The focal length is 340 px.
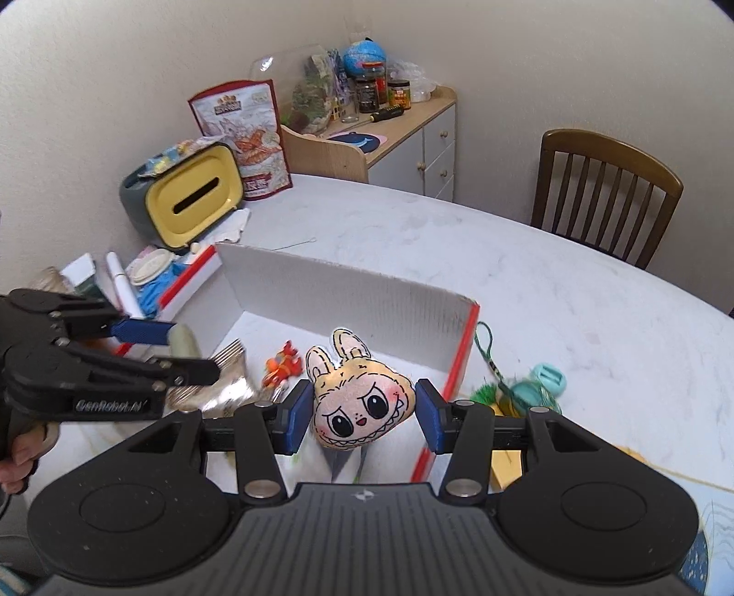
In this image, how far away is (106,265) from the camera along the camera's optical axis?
0.526m

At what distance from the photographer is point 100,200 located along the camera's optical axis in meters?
0.482

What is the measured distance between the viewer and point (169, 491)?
49 mm

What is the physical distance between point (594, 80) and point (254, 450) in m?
1.128

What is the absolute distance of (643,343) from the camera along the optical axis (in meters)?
0.317

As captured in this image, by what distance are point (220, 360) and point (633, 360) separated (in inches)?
17.80

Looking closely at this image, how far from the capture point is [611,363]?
0.310 m

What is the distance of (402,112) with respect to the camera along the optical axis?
0.818 metres

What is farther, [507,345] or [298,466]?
[507,345]

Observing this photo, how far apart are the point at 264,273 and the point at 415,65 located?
36.76 inches

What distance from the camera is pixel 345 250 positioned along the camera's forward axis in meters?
0.484

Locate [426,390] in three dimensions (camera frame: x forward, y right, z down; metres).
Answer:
(0.125, 0.024, 0.032)

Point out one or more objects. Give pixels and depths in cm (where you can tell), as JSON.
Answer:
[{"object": "red snack bag", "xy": [243, 137], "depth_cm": 52.8}, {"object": "green pouch", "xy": [532, 396], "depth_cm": 24.0}, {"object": "yellow block", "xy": [504, 467], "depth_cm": 23.5}, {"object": "crinkled foil packet", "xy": [225, 380]}, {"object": "orange toy", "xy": [282, 362], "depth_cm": 34.6}]

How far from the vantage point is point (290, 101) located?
700 mm

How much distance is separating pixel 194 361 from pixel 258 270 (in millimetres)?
170

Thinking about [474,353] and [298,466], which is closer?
[298,466]

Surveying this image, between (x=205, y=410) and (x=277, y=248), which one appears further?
(x=277, y=248)

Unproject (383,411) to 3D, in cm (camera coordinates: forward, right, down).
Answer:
(13.5, 0.8, 4.4)
